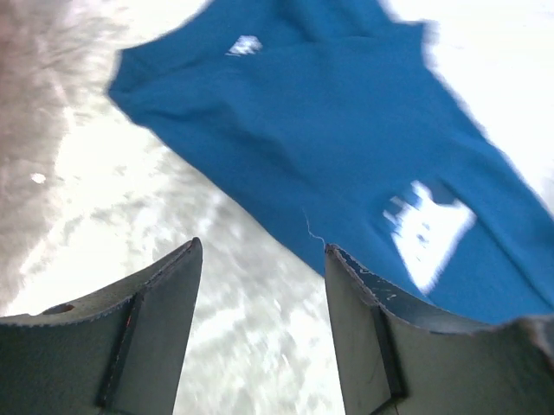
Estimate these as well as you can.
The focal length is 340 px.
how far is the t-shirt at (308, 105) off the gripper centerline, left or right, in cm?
3.2 cm right
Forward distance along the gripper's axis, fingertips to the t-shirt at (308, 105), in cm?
about 17.9 cm
